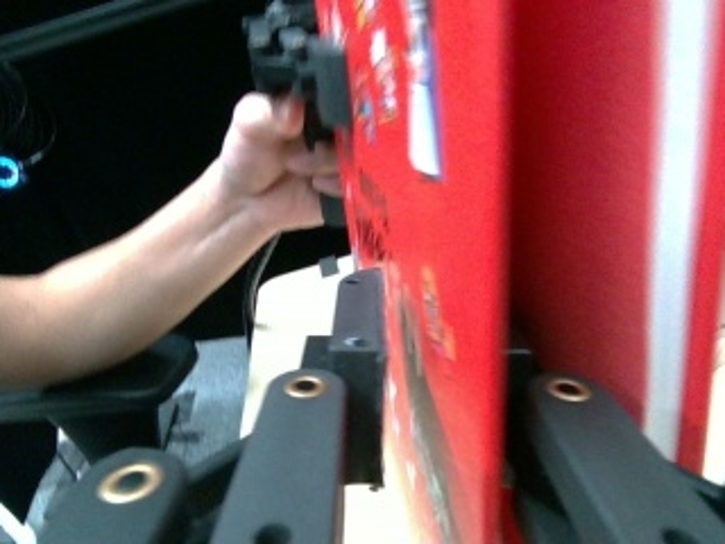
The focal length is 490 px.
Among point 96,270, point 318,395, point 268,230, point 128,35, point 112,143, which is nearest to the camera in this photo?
point 318,395

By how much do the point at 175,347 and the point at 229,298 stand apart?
0.864 metres

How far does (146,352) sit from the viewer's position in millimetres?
472

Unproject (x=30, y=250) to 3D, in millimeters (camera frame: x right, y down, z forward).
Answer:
(-772, -50, 1132)

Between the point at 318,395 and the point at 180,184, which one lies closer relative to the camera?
the point at 318,395

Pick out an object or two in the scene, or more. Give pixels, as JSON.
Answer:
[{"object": "book", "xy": [470, 227]}]

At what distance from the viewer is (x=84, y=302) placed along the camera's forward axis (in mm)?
405

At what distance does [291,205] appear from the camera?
31.0cm

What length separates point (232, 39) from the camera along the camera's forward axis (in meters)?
1.019

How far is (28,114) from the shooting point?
101.0 centimetres

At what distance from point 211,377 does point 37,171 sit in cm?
78.3

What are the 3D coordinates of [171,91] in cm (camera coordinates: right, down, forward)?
(-41.0, -38.6, 104.8)

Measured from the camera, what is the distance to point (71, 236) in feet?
3.819

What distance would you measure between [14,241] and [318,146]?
1148 millimetres

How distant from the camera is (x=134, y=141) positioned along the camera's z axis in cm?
109.0

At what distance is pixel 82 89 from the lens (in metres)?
1.022

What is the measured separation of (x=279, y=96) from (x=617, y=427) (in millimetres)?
195

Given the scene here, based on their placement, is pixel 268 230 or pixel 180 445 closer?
pixel 268 230
